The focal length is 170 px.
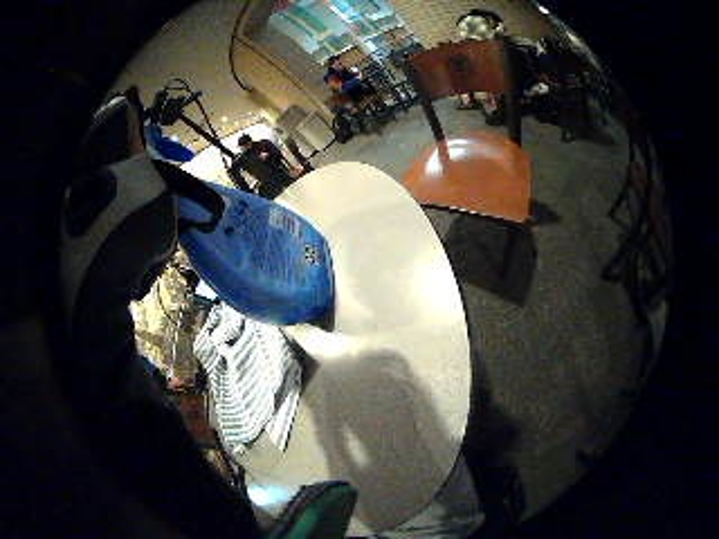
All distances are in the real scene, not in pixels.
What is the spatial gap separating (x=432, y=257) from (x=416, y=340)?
5.2 centimetres

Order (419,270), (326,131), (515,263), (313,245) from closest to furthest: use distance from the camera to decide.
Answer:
(419,270), (313,245), (515,263), (326,131)

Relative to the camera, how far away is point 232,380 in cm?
15.7

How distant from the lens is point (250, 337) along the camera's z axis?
0.176 metres

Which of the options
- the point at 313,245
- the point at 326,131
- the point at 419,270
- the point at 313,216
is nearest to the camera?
the point at 419,270

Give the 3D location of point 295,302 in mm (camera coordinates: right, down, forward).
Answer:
(-50, 31, 114)

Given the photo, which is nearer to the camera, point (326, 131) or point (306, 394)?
point (306, 394)

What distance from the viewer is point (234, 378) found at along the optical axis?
15.6 cm

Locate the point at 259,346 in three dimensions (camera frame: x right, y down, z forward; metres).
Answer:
(-0.125, 0.105, 0.166)

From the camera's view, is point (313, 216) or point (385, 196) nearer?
point (385, 196)

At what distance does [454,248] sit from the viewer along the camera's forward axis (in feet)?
2.716

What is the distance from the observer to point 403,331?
0.095m

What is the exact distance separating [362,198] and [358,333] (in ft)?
0.443

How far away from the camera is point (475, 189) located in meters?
0.393

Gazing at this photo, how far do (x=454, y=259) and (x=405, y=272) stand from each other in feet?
2.666

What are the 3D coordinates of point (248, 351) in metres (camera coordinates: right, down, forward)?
(-0.145, 0.115, 0.167)

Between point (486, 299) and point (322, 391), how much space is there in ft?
2.516

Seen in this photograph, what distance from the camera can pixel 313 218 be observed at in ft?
0.749

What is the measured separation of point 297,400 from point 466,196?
1.752ft

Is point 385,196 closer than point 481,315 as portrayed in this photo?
Yes

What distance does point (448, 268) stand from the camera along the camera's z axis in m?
0.096

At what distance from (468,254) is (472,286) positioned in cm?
16.7

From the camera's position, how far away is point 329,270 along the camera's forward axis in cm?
15.2
